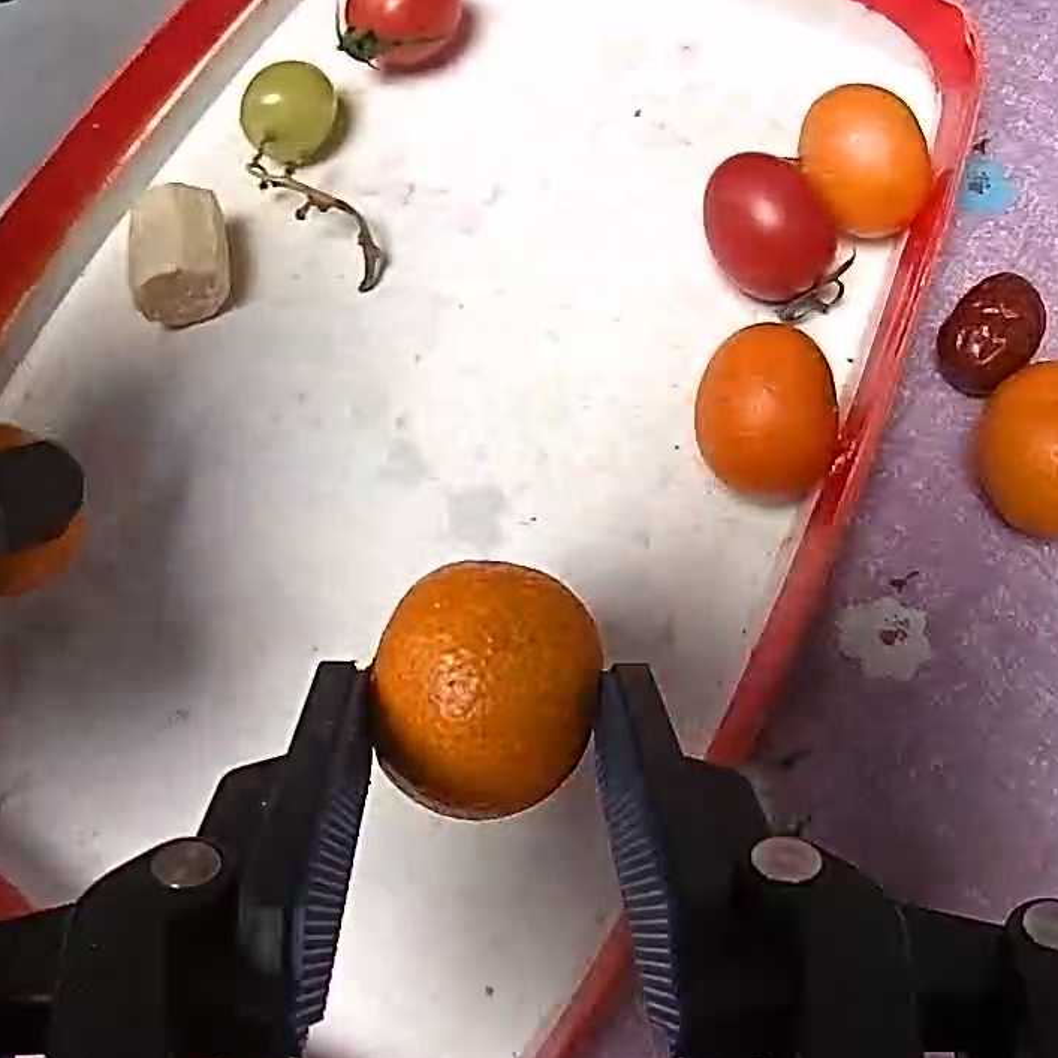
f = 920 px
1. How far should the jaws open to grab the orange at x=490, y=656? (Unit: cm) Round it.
3 centimetres
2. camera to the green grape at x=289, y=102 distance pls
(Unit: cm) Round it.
22 centimetres
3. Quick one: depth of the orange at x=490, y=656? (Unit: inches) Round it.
4 inches
